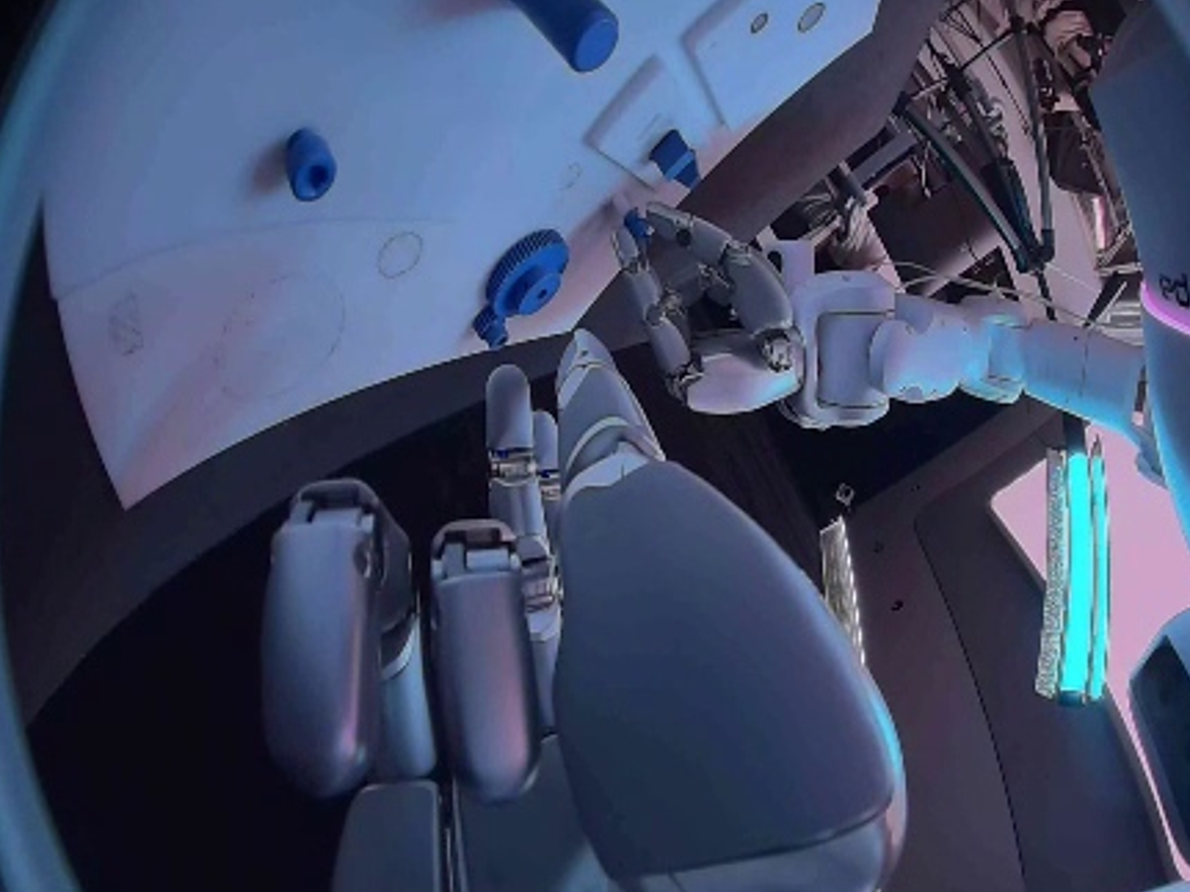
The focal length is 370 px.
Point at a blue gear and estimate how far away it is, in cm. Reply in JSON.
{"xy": [528, 274], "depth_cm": 21.4}
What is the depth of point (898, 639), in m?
1.792
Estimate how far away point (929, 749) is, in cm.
129.1
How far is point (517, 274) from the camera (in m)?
0.207
